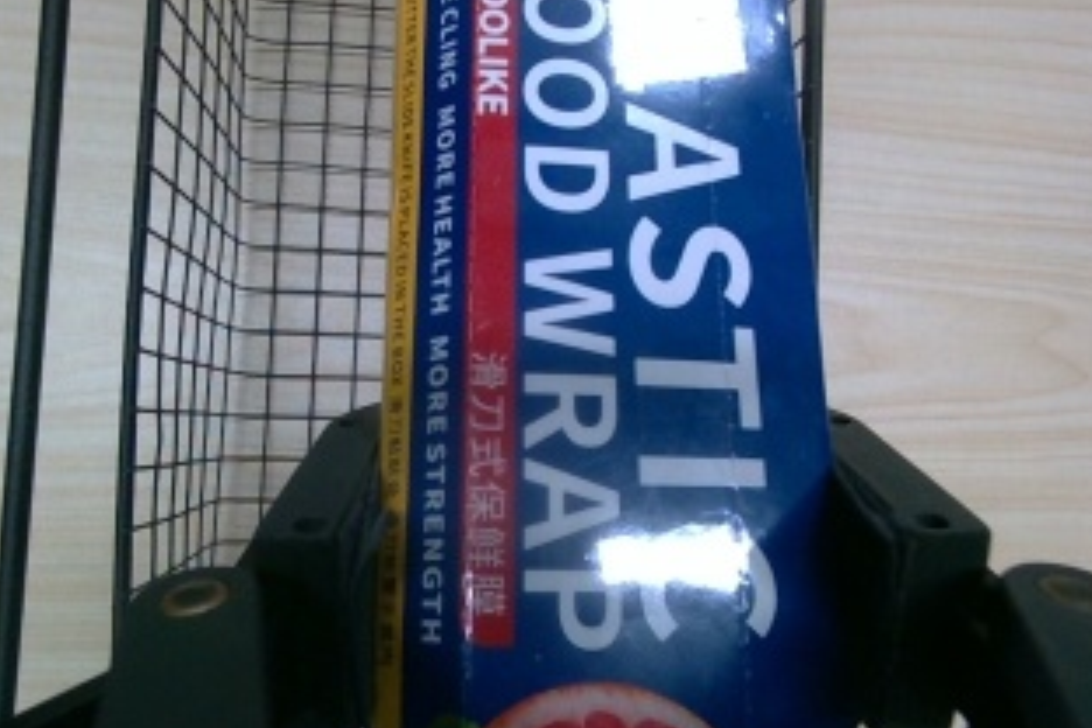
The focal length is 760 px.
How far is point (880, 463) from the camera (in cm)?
8.1
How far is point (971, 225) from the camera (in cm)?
26.3
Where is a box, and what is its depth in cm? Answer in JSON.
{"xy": [603, 680], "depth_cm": 6.9}
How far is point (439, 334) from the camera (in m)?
0.076
